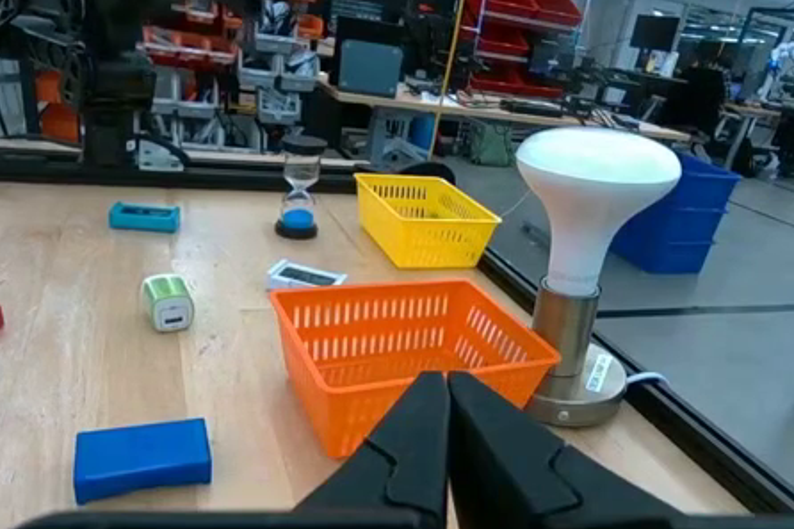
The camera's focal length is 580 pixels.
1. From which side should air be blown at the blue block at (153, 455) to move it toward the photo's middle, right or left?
Left.
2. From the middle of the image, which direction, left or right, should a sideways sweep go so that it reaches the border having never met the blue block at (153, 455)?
Right.
